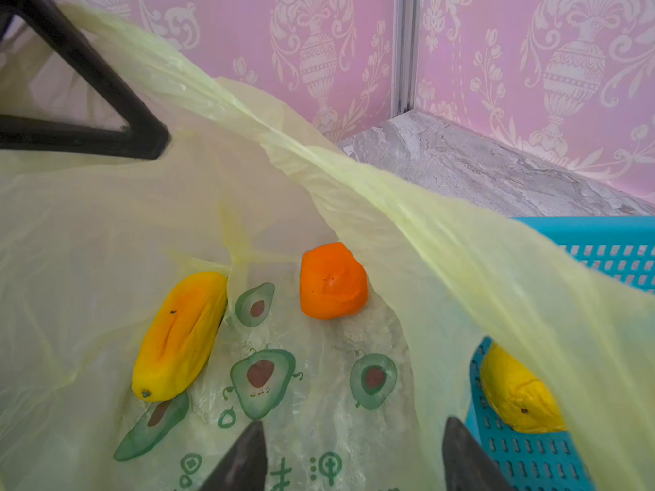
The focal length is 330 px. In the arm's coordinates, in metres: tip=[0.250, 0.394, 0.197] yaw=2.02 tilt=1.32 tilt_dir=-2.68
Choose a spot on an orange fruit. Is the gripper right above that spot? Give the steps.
Orange fruit: at (333, 280)
Where the gripper would land: below the picture
Error right in the picture: about -0.020 m
Error up in the picture: about 0.176 m
Picture right, in the arm's axes = (cos(yaw), sin(yaw)) = (cos(2.02), sin(2.02)) = (-0.434, 0.901)
Picture up, in the arm's axes = (-sin(yaw), cos(yaw)) = (-0.901, -0.434)
Move = error right * picture right + error up * picture up = -0.020 * (-0.434, 0.901) + 0.176 * (-0.901, -0.434) = (-0.150, -0.094) m
New position = tip + move = (0.250, 0.394) + (-0.150, -0.094) = (0.100, 0.300) m
Distance to move = sqrt((-0.150)^2 + (-0.094)^2) = 0.177 m
Lined up (within 0.02 m)? 0.177 >= 0.02, so no
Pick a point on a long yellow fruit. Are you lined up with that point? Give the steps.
Long yellow fruit: at (180, 336)
Where the gripper would land: below the picture
Error right in the picture: about -0.160 m
Error up in the picture: about 0.137 m
Picture right, in the arm's axes = (cos(yaw), sin(yaw)) = (cos(2.02), sin(2.02)) = (-0.434, 0.901)
Picture up, in the arm's axes = (-sin(yaw), cos(yaw)) = (-0.901, -0.434)
Move = error right * picture right + error up * picture up = -0.160 * (-0.434, 0.901) + 0.137 * (-0.901, -0.434) = (-0.054, -0.204) m
New position = tip + move = (0.250, 0.394) + (-0.054, -0.204) = (0.196, 0.190) m
Distance to move = sqrt((-0.054)^2 + (-0.204)^2) = 0.211 m
Lined up (within 0.02 m)? 0.211 >= 0.02, so no
